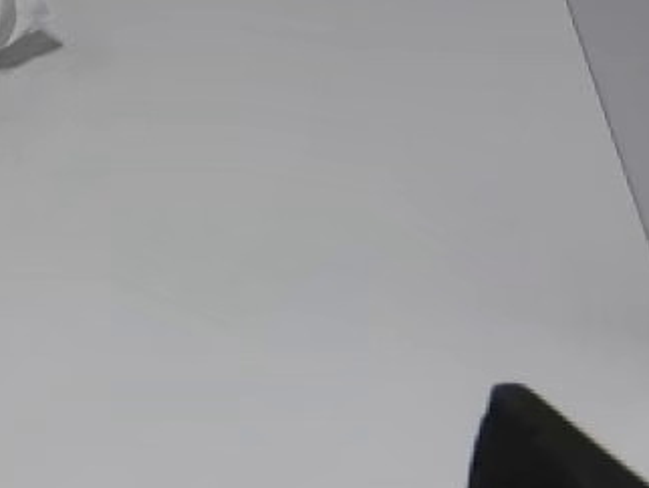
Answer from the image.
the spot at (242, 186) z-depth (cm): 47.4
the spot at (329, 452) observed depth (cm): 39.1
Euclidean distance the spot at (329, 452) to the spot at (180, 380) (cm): 6.6
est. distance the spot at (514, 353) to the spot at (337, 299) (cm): 8.2
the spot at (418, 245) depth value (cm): 47.5
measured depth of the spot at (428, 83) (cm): 55.7
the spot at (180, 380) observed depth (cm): 39.6
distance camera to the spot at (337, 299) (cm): 44.3
